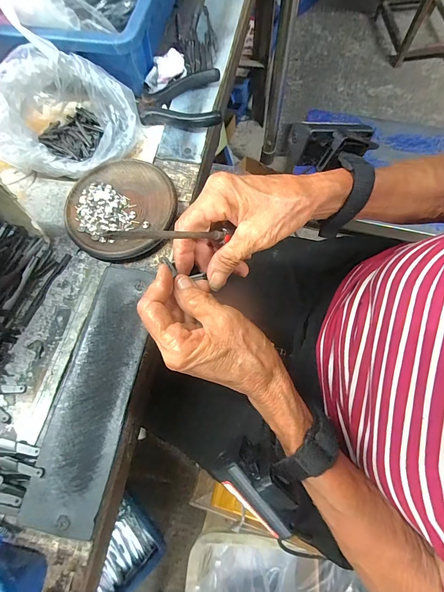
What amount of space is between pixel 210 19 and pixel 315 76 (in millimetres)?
1111

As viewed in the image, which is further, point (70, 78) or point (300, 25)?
point (300, 25)

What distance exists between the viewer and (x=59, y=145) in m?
0.36

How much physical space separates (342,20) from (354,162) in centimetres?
159.8

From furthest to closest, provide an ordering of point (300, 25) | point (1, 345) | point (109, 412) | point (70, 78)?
point (300, 25), point (70, 78), point (1, 345), point (109, 412)

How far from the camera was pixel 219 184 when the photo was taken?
0.22 metres

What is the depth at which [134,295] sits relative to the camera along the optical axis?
0.29m

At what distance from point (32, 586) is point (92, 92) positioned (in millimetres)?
450

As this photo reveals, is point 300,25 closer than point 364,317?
No

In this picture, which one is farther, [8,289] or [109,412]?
[8,289]

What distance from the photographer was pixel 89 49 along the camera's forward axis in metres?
0.33

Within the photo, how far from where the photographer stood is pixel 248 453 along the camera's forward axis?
0.788 ft

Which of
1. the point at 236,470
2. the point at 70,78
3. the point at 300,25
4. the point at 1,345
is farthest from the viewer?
the point at 300,25

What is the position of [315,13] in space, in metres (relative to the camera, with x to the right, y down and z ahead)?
(0.400, -1.218, 1.391)

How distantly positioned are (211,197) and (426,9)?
1716mm

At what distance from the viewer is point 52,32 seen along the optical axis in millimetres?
320

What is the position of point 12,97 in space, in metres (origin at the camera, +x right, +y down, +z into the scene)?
(-0.210, -0.198, 0.318)

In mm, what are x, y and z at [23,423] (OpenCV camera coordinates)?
(-169, 108, 268)

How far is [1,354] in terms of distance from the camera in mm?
291

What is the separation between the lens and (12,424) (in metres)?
0.27

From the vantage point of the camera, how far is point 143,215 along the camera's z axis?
1.094 feet

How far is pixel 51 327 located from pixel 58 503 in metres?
0.14

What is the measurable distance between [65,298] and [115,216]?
0.10 m
